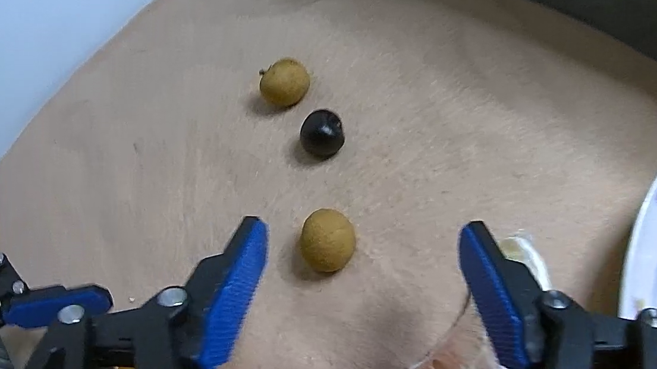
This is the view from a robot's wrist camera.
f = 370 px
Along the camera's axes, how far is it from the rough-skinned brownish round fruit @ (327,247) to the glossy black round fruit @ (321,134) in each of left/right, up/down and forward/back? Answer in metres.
0.006 meters to the left; 0.046 meters up; 0.039 meters forward
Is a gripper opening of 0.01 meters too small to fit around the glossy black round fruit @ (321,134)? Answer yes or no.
yes
